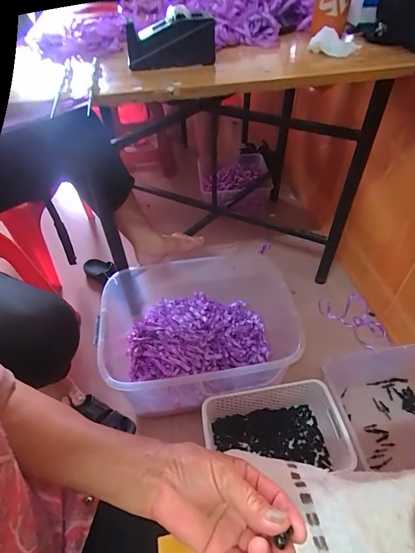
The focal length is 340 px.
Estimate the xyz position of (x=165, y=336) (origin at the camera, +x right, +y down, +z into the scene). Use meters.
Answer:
(-0.114, 0.166, 0.925)

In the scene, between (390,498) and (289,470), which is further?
(289,470)

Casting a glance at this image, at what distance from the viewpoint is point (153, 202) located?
145.5 cm

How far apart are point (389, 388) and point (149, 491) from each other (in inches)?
32.66

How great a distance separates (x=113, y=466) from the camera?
0.997 ft

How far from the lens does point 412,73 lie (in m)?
0.550

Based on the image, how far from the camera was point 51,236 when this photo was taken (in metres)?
1.105

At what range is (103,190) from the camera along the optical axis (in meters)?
0.829

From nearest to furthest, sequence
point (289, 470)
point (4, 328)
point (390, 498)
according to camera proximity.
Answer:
point (390, 498), point (289, 470), point (4, 328)

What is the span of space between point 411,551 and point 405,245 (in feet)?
3.213

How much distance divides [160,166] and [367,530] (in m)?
1.747

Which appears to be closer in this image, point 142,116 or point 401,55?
point 401,55

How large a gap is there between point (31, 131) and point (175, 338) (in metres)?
0.633

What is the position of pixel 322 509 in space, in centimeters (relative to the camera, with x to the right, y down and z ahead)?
(11.4, 23.1, 33.3)

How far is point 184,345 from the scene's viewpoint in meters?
0.904

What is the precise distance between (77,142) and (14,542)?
756 millimetres

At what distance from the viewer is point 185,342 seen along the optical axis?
2.978ft

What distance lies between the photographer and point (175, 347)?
2.963ft

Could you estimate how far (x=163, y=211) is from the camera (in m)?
1.433

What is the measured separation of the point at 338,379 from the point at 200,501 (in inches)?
29.08

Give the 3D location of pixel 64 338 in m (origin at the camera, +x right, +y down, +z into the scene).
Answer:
(-0.236, 0.103, 0.554)

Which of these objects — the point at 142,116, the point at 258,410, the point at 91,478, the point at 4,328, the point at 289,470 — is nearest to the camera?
the point at 91,478
